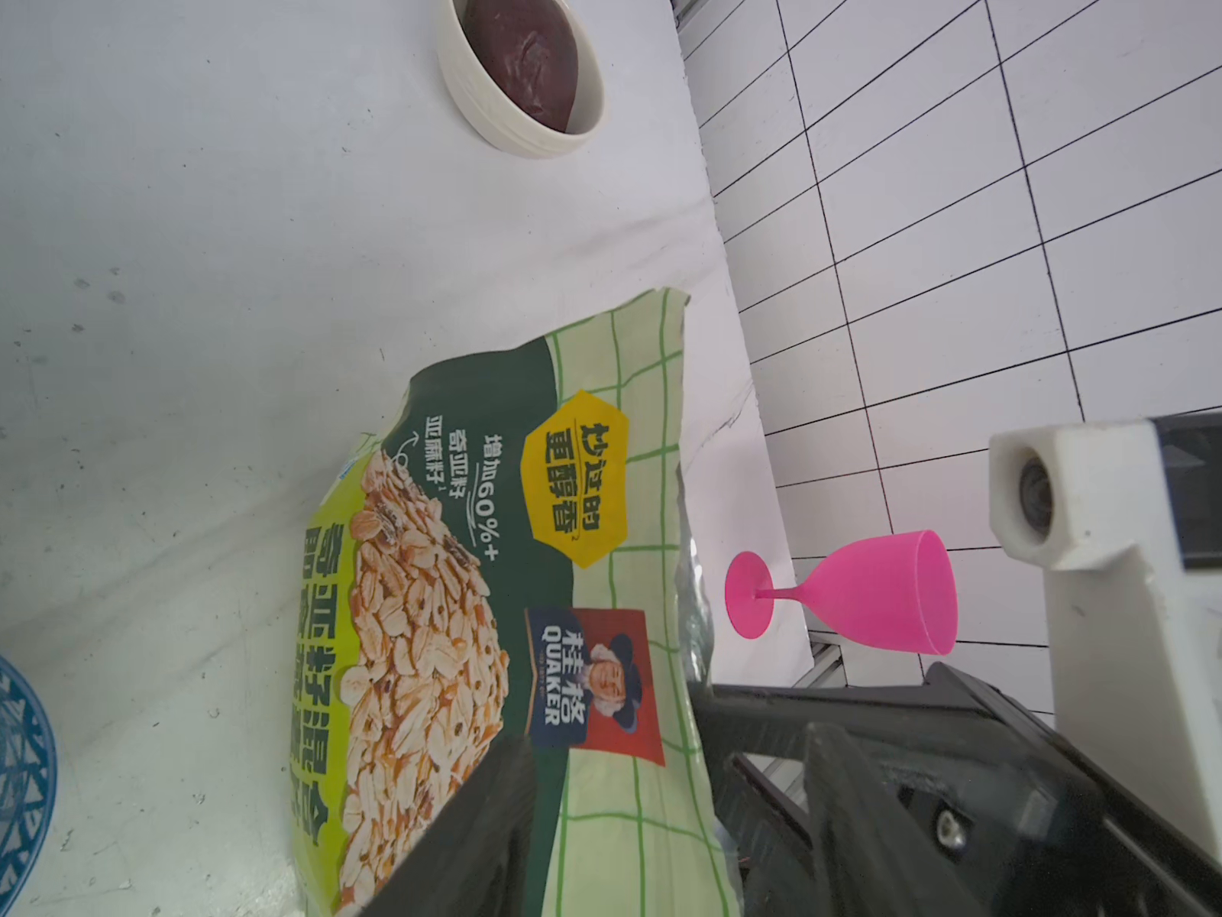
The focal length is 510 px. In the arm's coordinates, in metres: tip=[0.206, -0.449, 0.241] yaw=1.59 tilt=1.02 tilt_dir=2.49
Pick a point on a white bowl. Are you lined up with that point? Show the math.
White bowl: at (505, 125)
Where the gripper would land if lowered vertically: (420, 692)
Offset right in the picture ≈ 0.044 m
Offset up in the picture ≈ 0.290 m
Picture right, in the arm's axes = (cos(yaw), sin(yaw)) = (cos(1.59), sin(1.59)) = (-0.019, 1.000)
Picture up, in the arm's axes = (-sin(yaw), cos(yaw)) = (-1.000, -0.019)
Move = offset right × picture right + offset up × picture up = 0.044 × (-0.019, 1.000) + 0.290 × (-1.000, -0.019) = (-0.291, 0.038) m
New position = tip + move = (0.206, -0.449) + (-0.291, 0.038) = (-0.085, -0.411) m
Length of the move = √((-0.291)² + 0.038²) = 0.293 m
Lined up (within 0.02 m)? 0.293 ≥ 0.02, so no
